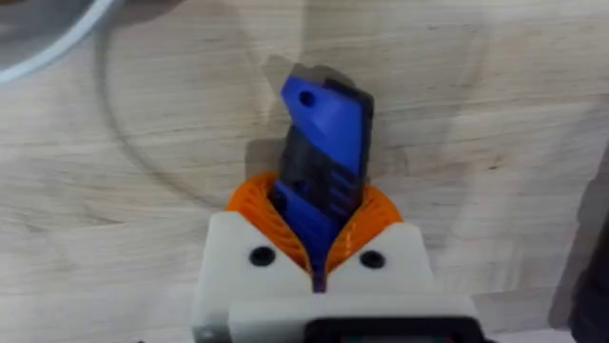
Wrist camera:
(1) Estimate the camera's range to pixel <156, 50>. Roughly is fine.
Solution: 17 cm
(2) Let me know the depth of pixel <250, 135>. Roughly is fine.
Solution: 19 cm
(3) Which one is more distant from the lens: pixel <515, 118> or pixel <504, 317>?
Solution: pixel <504, 317>
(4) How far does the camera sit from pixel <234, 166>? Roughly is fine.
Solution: 20 cm
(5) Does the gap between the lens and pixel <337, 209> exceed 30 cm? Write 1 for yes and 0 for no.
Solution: 0
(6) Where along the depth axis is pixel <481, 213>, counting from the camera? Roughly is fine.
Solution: 22 cm
